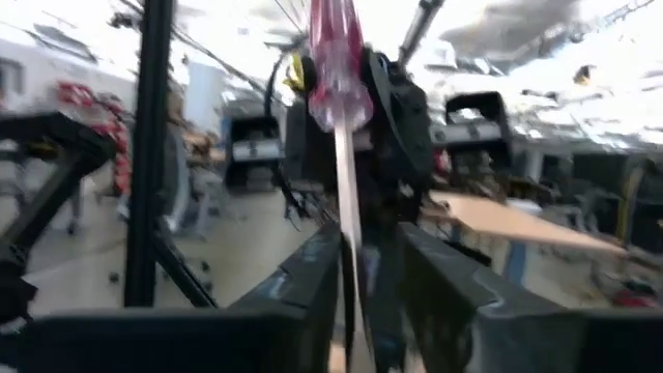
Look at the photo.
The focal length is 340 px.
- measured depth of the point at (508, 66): 498cm.
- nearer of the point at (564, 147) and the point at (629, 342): The point at (629, 342).
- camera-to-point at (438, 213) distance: 195cm.
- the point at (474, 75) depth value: 512cm.
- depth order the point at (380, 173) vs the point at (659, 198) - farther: The point at (659, 198).
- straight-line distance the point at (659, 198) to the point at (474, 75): 289cm.
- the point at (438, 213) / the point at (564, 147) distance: 362cm.
